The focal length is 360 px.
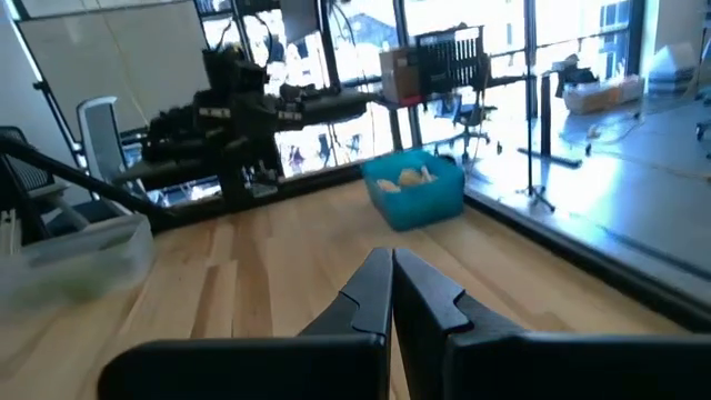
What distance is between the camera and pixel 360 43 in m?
3.649

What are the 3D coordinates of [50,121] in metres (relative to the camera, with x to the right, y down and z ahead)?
(-2.517, -0.636, 2.876)

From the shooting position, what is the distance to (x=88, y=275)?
481mm

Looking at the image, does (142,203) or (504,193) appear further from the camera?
(504,193)

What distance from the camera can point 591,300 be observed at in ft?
1.080

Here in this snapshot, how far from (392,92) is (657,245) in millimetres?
1756

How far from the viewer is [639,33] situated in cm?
440.6

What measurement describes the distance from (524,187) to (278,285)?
2.658m

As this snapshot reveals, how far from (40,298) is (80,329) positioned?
97 mm

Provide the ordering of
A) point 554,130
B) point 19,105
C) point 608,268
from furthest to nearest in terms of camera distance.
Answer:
1. point 554,130
2. point 19,105
3. point 608,268

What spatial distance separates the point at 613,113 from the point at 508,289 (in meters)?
4.787

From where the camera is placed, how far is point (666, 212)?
205.5 cm

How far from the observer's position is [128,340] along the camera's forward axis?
397 mm

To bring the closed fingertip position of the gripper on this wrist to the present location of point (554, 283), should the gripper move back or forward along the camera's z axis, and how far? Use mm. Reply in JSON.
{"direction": "forward", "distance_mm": 250}

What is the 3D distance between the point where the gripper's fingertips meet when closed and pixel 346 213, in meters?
0.520

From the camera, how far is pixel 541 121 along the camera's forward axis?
315.7 cm

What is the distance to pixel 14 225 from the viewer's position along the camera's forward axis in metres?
0.618

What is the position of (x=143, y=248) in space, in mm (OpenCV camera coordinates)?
(-333, 73, 545)

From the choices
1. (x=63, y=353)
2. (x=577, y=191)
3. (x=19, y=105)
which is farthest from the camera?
(x=19, y=105)

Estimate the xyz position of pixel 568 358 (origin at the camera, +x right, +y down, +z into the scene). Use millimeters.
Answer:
(20, 15, 35)

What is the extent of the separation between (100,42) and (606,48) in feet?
17.402

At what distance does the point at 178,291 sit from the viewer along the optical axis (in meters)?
0.479

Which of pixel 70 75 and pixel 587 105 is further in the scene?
pixel 587 105

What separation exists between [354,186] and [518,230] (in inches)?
14.81

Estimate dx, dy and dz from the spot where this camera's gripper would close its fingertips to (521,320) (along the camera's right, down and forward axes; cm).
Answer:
(13.3, 8.9, 21.3)

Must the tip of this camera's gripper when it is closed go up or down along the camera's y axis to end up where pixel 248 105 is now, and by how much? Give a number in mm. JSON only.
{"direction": "up", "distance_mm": 165}
